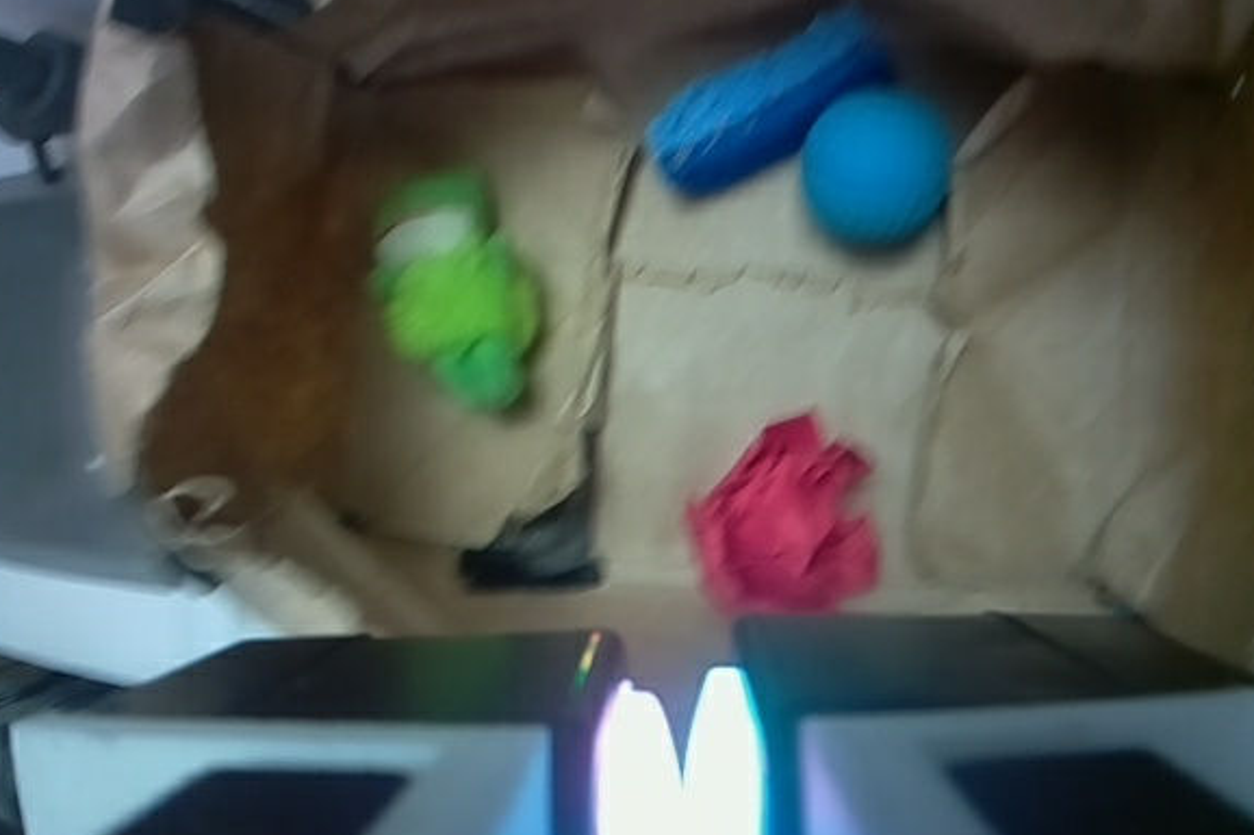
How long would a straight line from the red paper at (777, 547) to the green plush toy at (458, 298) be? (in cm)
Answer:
Looks like 12 centimetres.
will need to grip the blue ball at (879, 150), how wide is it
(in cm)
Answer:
Looks like 4 centimetres.
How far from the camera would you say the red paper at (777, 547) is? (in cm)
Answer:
The depth is 19 centimetres.
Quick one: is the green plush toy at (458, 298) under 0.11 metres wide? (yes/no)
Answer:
yes
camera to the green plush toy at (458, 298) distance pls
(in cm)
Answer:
21 centimetres, roughly.
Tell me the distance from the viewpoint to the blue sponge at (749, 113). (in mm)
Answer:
Somewhere near 197 millimetres.
